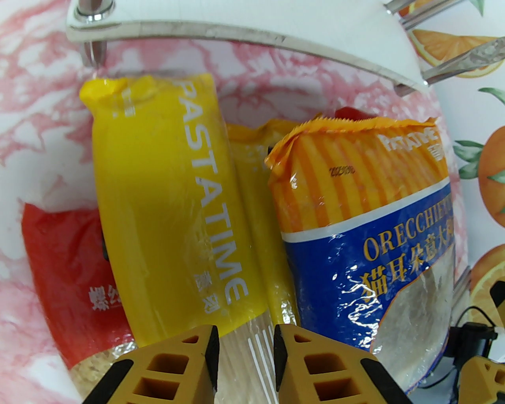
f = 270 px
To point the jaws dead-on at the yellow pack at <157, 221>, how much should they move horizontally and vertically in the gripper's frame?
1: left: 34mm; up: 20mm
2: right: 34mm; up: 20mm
1
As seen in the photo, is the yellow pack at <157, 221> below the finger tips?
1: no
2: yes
1
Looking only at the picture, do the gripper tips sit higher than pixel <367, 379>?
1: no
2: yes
2
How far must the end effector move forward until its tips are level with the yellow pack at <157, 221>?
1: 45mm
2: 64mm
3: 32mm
1
